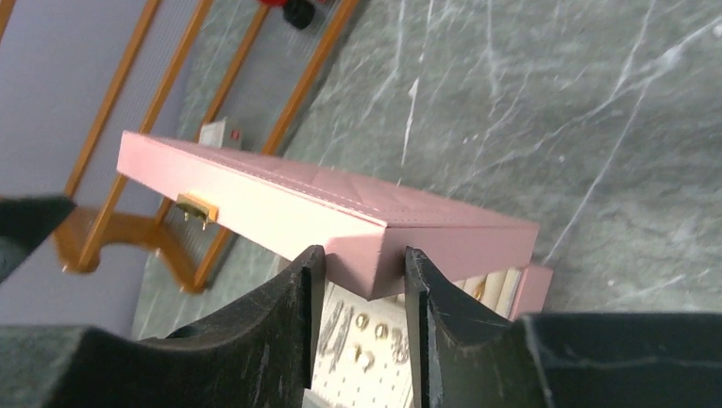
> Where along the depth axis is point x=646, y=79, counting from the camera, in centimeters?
31.1 cm
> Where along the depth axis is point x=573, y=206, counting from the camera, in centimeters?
32.9 cm
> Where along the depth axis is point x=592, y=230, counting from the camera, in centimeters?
31.7 cm
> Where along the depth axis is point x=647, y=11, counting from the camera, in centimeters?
31.8 cm
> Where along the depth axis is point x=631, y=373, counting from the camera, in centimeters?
3.0 cm
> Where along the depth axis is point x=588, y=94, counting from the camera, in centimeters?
33.6 cm
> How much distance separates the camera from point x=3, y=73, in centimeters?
59.5 cm
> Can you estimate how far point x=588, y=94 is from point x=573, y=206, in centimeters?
9.7 cm
